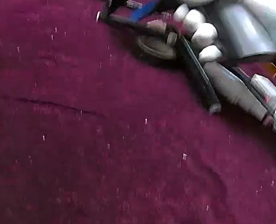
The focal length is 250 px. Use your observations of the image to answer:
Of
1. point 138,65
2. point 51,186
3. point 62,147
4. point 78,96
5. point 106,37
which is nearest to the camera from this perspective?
point 51,186

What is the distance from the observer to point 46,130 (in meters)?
0.158

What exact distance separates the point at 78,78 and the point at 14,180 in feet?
0.386

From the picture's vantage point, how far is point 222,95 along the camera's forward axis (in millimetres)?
278

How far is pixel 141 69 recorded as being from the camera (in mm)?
269

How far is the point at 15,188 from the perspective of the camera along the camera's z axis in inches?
4.66

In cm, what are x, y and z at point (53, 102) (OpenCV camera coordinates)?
(-6.5, -1.0, 18.3)

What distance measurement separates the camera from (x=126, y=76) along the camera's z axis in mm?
247

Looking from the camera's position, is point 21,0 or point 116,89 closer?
point 116,89

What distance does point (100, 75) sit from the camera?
0.767ft

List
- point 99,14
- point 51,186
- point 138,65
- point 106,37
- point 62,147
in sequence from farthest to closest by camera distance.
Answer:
point 99,14 → point 106,37 → point 138,65 → point 62,147 → point 51,186

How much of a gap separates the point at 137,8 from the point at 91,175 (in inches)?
16.14

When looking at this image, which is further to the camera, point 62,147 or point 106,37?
point 106,37

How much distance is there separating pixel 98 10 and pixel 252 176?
0.345 meters

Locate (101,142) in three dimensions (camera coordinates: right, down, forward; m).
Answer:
(-0.025, 0.020, 0.166)

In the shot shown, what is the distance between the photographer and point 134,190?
143 mm

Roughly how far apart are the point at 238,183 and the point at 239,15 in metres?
0.134

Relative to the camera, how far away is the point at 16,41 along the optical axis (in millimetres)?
241

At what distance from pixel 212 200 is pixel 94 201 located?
0.082 meters

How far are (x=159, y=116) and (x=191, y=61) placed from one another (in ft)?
0.348

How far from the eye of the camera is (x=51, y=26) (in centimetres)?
29.4

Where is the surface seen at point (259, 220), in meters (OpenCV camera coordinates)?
(0.091, 0.078, 0.156)
